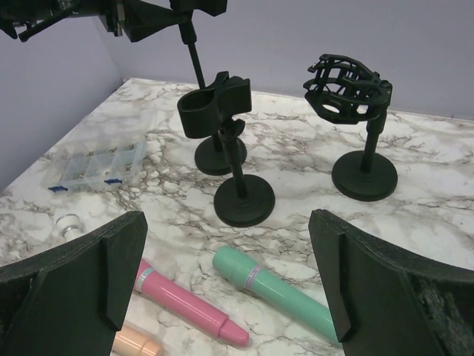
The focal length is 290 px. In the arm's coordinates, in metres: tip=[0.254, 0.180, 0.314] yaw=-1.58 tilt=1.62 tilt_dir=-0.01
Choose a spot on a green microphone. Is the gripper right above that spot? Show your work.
Green microphone: pixel (278, 293)
Spot straight below the gripper: (272, 354)
Gap right in the picture: about 0.014 m
Gap up in the picture: about 0.064 m
Picture right, in the arm's axes = (cos(yaw), sin(yaw)) = (cos(-1.58), sin(-1.58)) = (-0.009, -1.000)
Picture up, in the arm's axes = (-sin(yaw), cos(yaw)) = (1.000, -0.009)
Move = gap right * picture right + gap up * picture up = 0.014 * (-0.009, -1.000) + 0.064 * (1.000, -0.009) = (0.064, -0.015) m
New position = tip + move = (0.254, 0.180) + (0.064, -0.015) = (0.318, 0.165) m
Length of the move = sqrt(0.064^2 + (-0.015)^2) = 0.066 m
Lined up (within 0.02 m)? 0.066 >= 0.02, so no
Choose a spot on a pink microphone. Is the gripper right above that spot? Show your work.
Pink microphone: pixel (189, 304)
Spot straight below the gripper: (272, 354)
Gap right in the picture: about -0.106 m
Gap up in the picture: about 0.057 m
Picture right, in the arm's axes = (cos(yaw), sin(yaw)) = (cos(-1.58), sin(-1.58)) = (-0.009, -1.000)
Picture up, in the arm's axes = (-sin(yaw), cos(yaw)) = (1.000, -0.009)
Move = gap right * picture right + gap up * picture up = -0.106 * (-0.009, -1.000) + 0.057 * (1.000, -0.009) = (0.058, 0.105) m
New position = tip + move = (0.254, 0.180) + (0.058, 0.105) = (0.312, 0.285) m
Length of the move = sqrt(0.058^2 + 0.105^2) = 0.120 m
Lined up (within 0.02 m)? 0.120 >= 0.02, so no
